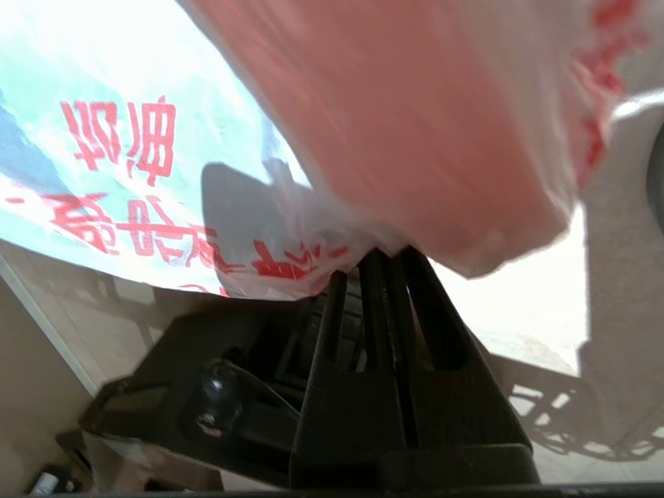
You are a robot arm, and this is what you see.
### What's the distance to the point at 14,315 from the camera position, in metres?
0.832 m.

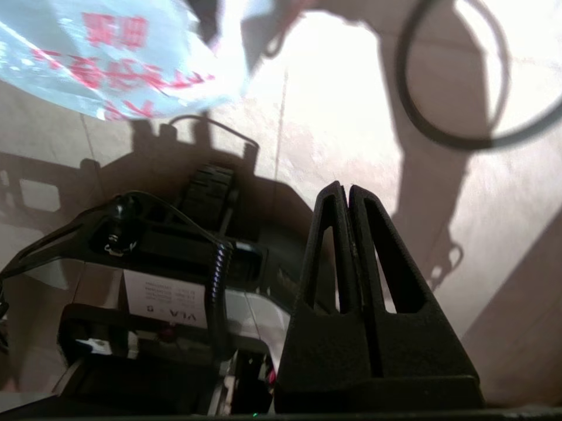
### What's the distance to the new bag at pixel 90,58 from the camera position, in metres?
0.281 m.

